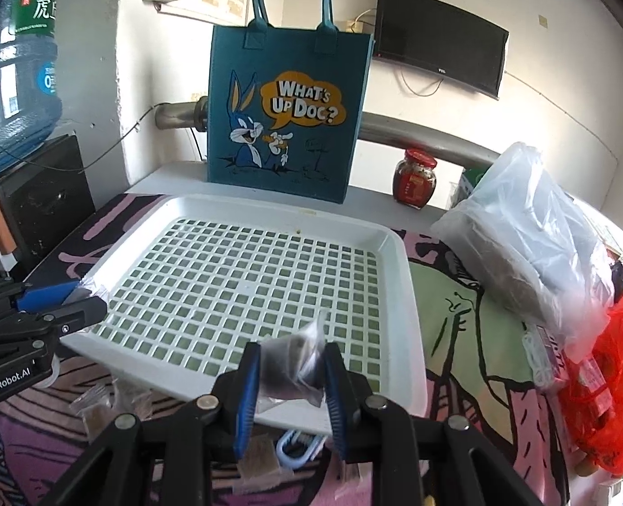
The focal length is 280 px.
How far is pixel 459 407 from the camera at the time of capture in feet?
0.626

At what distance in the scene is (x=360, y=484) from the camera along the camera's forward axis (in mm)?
139

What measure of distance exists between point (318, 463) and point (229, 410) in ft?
0.428

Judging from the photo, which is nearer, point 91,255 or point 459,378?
point 459,378

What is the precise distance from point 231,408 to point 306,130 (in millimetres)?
429

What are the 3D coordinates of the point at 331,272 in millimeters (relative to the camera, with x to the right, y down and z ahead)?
(21, 21, 295)

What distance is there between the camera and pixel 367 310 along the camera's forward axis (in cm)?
25.8

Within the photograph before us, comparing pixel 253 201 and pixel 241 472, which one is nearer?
pixel 241 472

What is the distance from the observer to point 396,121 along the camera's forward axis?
0.482 m

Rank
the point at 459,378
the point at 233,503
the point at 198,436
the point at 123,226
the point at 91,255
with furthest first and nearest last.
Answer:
the point at 123,226 > the point at 91,255 > the point at 459,378 > the point at 233,503 > the point at 198,436

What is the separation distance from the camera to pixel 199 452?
5.1 centimetres

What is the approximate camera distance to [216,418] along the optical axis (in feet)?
0.222

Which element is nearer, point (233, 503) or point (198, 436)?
point (198, 436)

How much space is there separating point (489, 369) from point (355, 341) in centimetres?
15.3

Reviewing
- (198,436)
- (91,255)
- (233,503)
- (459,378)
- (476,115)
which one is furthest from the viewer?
(476,115)

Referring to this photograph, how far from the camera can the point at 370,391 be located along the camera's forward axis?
8.4 cm

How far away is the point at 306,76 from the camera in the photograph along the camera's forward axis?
1.221ft

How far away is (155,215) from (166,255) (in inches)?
2.55

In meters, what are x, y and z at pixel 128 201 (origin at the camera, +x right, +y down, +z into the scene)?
(-0.302, -0.094, 0.384)

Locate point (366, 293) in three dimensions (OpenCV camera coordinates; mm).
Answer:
(57, 41, 277)

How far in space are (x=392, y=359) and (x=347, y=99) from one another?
1.187ft

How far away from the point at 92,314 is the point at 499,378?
0.360 meters

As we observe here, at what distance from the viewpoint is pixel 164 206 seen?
32.4 cm
